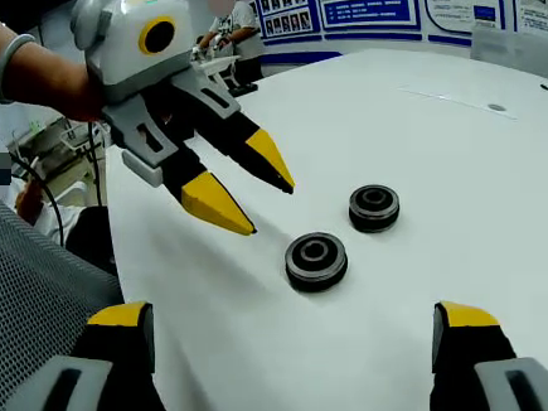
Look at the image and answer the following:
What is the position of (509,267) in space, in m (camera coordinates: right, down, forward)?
(0.170, 0.051, 0.135)

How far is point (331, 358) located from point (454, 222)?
14.8 cm

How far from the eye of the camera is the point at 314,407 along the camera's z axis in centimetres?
11.3

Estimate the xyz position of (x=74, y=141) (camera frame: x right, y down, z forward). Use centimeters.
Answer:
(-224.6, -64.2, 231.4)

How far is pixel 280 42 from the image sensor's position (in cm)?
303.2

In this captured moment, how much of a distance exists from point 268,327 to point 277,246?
0.240ft

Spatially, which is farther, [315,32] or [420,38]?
[315,32]

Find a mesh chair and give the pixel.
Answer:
(5, 299)

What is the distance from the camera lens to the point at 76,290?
179 mm

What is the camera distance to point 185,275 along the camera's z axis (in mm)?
213

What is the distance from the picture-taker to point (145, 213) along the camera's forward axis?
302 millimetres

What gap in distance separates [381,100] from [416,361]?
1.475 ft

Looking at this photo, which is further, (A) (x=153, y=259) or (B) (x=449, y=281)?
(A) (x=153, y=259)

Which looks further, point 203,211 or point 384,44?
point 384,44

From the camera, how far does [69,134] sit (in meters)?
2.36

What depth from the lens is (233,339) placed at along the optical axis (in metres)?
0.16

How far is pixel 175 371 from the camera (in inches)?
5.65

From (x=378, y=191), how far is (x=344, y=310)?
105 millimetres
